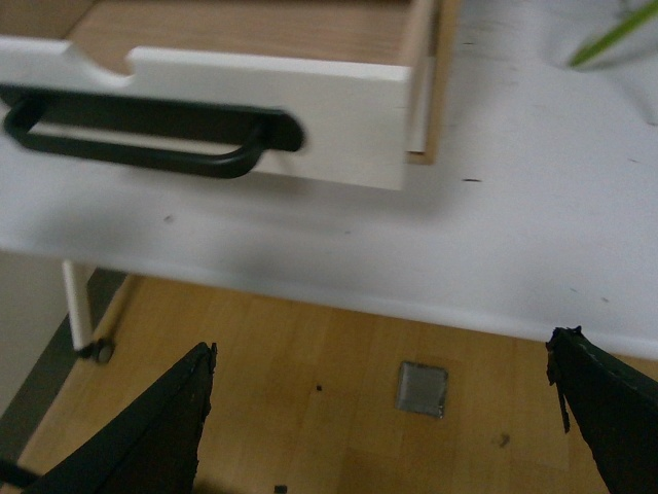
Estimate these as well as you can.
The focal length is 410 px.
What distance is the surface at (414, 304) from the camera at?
33.1 cm
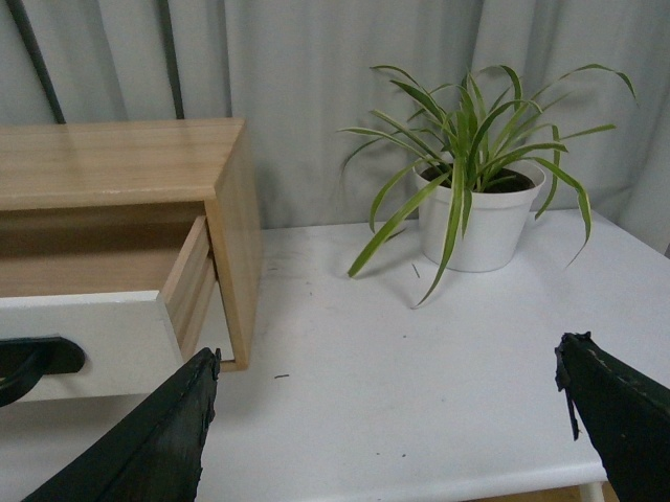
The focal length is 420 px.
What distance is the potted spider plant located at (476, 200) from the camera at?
53.7 cm
